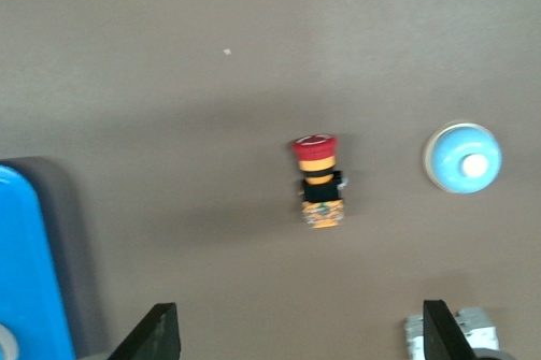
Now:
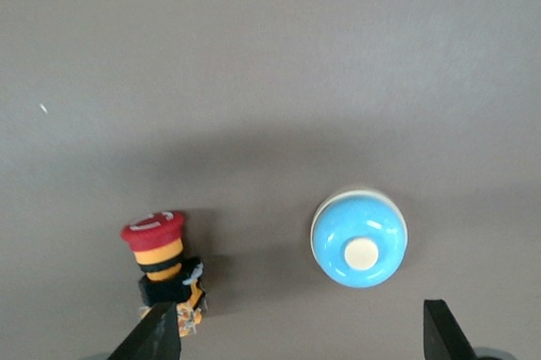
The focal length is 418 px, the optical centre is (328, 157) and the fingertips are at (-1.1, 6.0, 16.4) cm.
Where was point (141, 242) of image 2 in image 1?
[306, 154]
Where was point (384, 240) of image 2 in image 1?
[489, 157]
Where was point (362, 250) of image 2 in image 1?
[476, 163]
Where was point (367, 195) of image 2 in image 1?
[473, 126]
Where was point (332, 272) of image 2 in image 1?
[447, 181]
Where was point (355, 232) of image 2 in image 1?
[469, 150]
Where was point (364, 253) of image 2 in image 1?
[476, 165]
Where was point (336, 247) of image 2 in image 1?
[454, 161]
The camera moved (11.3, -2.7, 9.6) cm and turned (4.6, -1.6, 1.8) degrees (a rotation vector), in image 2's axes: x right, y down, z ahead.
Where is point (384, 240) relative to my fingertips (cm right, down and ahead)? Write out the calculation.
In image 1: (489, 157)
Lens distortion: small
Without the rotation = (489, 157) rotated by (-4.6, 1.6, -1.8) degrees = (503, 185)
Disparity in x = 503 - 384 = 119 px
Pixels from centre = 503 - 328 = 175 px
Depth = (focal length * move right - pixels from centre * move ahead) / disparity = (418 * 11.3 - 175 * 9.6) / 119 = (4723.4 - 1680) / 119 = 3043.4 / 119 = 25.6 cm
Right of the camera = (x - centre x) * depth / focal length = (384 - 328) * 25.6 / 418 = 3.4 cm
Down from the camera = (y - centre y) * depth / focal length = (240 - 157) * 25.6 / 418 = 5.1 cm
Offset = (right, down, depth) - fingertips = (3.4, 5.1, 25.6) - (-1.1, 6.0, 16.4) = (4.5, -0.9, 9.2) cm
Between the fingers? no
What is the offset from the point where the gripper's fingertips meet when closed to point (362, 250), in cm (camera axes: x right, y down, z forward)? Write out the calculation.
In image 1: (476, 163)
Lens distortion: small
Without the rotation = (476, 163) rotated by (-4.6, 1.6, -1.8) degrees = (491, 192)
Disparity in x = 491 - 362 = 129 px
Pixels from centre = 491 - 328 = 163 px
Depth = (focal length * move right - pixels from centre * move ahead) / disparity = (418 * 11.3 - 163 * 9.6) / 129 = (4723.4 - 1564.8) / 129 = 3158.6 / 129 = 24.5 cm
Right of the camera = (x - centre x) * depth / focal length = (362 - 328) * 24.5 / 418 = 2.0 cm
Down from the camera = (y - centre y) * depth / focal length = (250 - 157) * 24.5 / 418 = 5.5 cm
Offset = (right, down, depth) - fingertips = (2.0, 5.5, 24.5) - (-1.1, 6.0, 16.4) = (3.1, -0.5, 8.1) cm
Between the fingers? no
